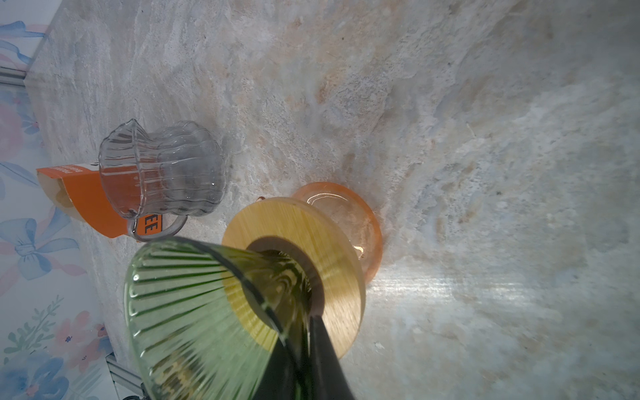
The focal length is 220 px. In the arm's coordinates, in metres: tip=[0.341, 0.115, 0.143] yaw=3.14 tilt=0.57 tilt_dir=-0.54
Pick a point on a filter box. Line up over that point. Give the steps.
Filter box: pixel (87, 202)
Spot straight below the gripper: (328, 289)
Offset right in the picture ~ -0.300 m
Offset up in the picture ~ 0.018 m
Picture right, in the arm's axes = (cos(yaw), sin(yaw)) = (cos(3.14), sin(3.14)) = (-1.000, 0.002)
Picture up, in the arm's axes = (-sin(yaw), cos(yaw)) = (-0.002, -1.000)
Move = offset right * picture right + offset up * picture up = -0.300 * (-1.000, 0.002) + 0.018 * (-0.002, -1.000) = (0.300, -0.019) m
Target = tip + move = (0.341, 0.115) + (0.300, -0.019) = (0.641, 0.096) m
Distance to move = sqrt(0.300**2 + (-0.019)**2) = 0.301 m
Lined up before moving (within 0.02 m)? 0.301 >= 0.02, so no
